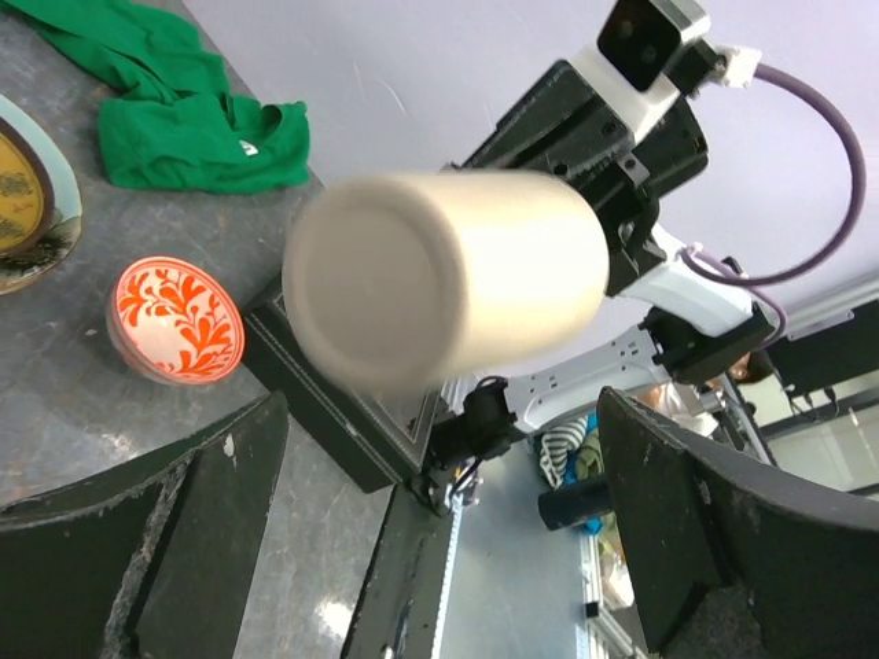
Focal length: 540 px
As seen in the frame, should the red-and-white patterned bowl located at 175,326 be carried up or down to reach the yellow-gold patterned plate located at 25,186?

up

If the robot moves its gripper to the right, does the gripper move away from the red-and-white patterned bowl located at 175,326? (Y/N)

Y

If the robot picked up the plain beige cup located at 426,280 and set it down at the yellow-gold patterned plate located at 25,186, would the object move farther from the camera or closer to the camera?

farther

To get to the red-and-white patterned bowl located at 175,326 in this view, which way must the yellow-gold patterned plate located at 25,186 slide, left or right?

right

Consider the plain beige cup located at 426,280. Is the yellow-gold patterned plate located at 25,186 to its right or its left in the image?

left

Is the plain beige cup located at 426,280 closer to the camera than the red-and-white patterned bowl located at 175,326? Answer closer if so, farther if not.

closer

